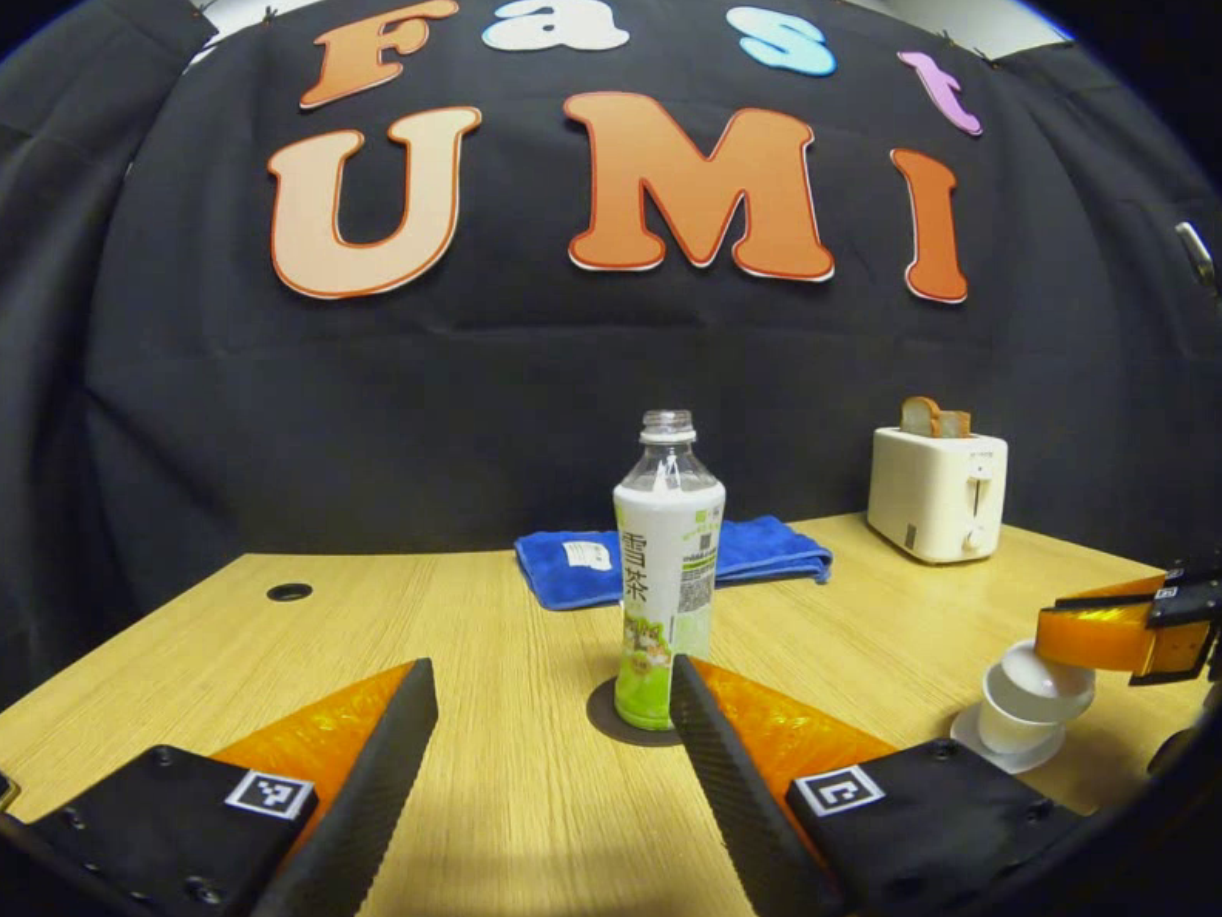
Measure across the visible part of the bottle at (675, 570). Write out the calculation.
True span: about 5.0 cm
Endpoints: (622, 570), (715, 570)
Apparent span = 715 - 622 = 93 px
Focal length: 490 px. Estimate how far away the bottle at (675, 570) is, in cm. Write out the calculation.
Depth = focal length * true span / apparent span = 490 * 5.0 / 93 = 26.3 cm
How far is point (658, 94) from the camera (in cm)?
52.7
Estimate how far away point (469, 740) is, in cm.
26.1
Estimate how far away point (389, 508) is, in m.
0.618
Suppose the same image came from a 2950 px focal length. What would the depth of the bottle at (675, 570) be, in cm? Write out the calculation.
Depth = focal length * true span / apparent span = 2950 * 5.0 / 93 = 158.6 cm
